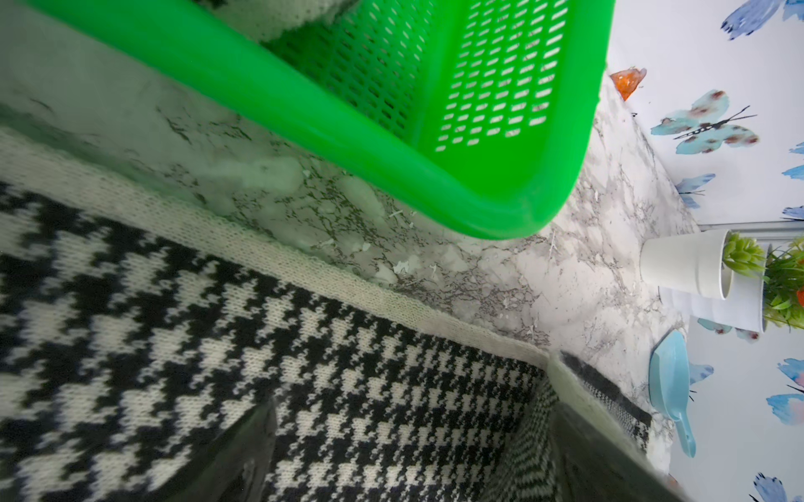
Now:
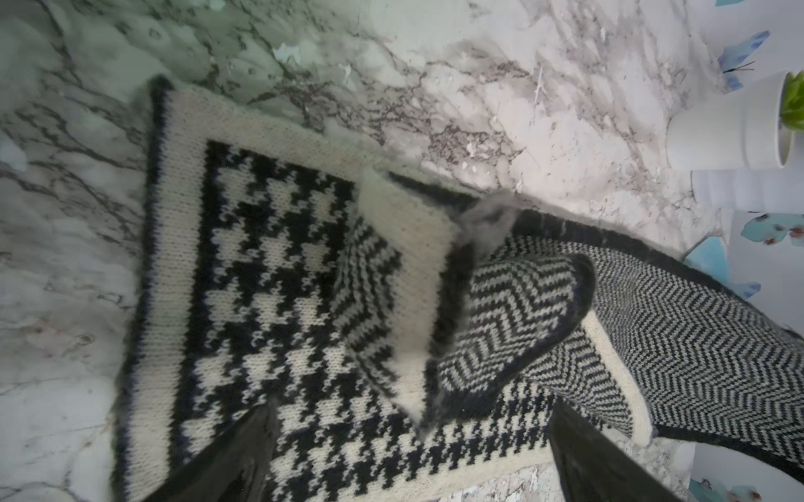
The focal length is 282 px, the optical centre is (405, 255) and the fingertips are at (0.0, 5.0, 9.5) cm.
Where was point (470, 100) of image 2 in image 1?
[507, 268]
